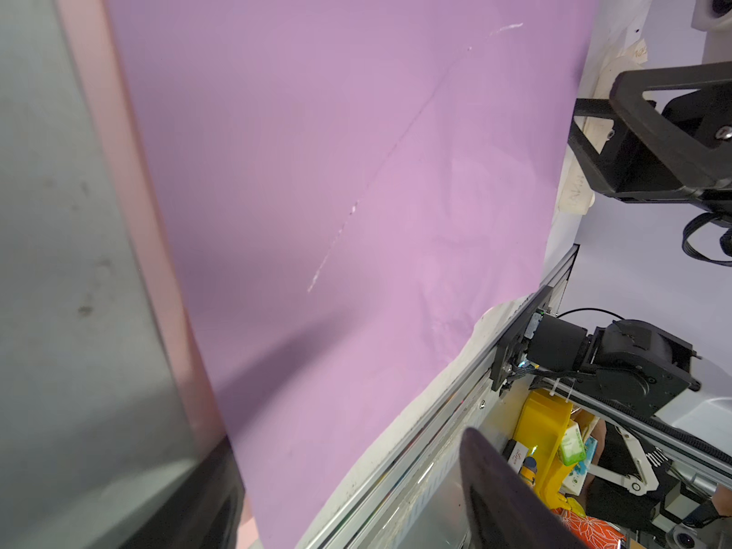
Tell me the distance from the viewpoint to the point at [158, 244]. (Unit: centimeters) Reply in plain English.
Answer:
Seen from the camera, the point at [158, 244] lies at a depth of 6.1 centimeters.
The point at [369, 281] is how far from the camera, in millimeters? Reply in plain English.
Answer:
The range from the camera to the point at [369, 281] is 114 millimeters.
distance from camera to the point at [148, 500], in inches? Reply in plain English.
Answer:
From the viewpoint of this photo, the point at [148, 500] is 3.0 inches away.
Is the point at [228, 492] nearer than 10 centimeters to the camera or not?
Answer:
Yes.
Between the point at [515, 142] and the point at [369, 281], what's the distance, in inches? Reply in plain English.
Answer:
The point at [515, 142] and the point at [369, 281] are 4.5 inches apart.
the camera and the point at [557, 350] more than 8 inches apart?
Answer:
Yes.
